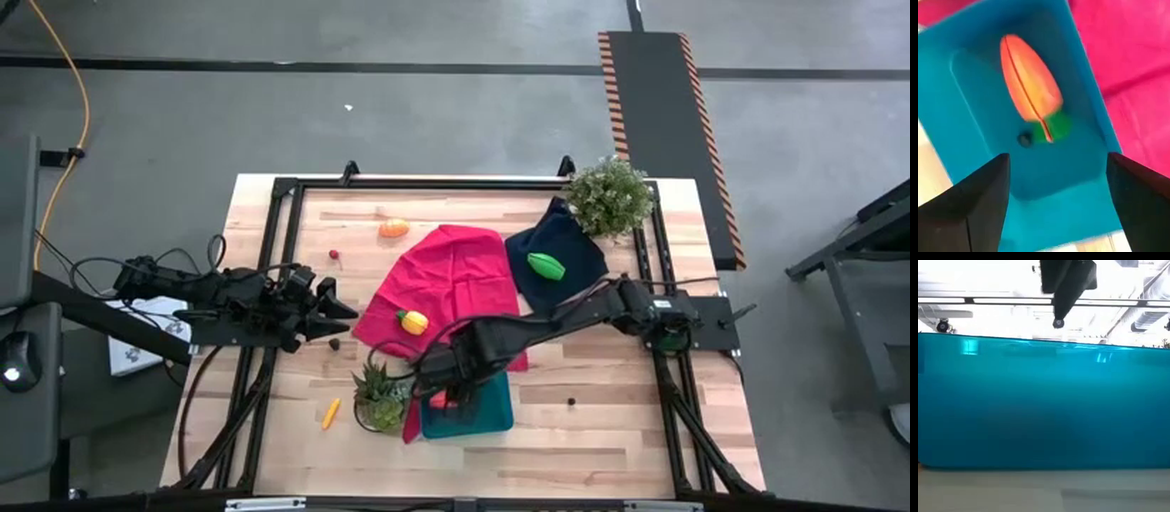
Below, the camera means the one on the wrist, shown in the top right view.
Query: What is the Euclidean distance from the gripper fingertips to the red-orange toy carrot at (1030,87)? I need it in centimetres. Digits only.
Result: 9.6
